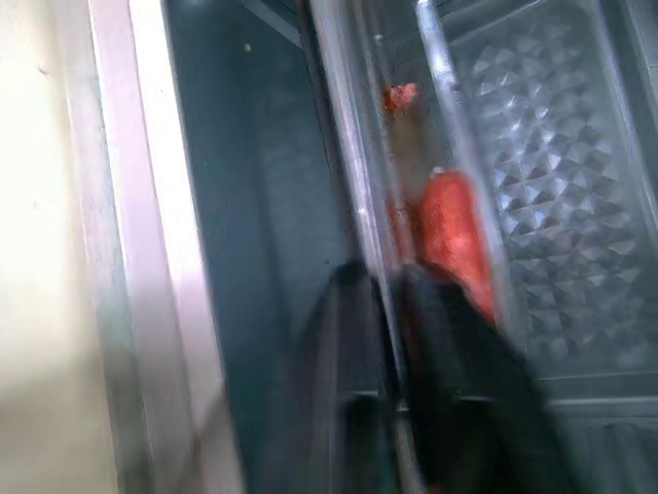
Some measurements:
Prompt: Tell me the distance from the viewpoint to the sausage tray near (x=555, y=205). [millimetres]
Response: Roughly 220 mm.

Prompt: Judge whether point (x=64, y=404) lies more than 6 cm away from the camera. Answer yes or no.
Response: Yes.

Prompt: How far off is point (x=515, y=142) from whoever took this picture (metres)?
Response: I'd say 0.227 m.

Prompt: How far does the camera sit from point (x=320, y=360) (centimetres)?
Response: Its depth is about 6.4 cm.

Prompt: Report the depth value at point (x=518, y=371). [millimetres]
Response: Looks like 61 mm.

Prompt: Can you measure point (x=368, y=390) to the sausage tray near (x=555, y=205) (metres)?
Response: Around 0.205 m, point to point.

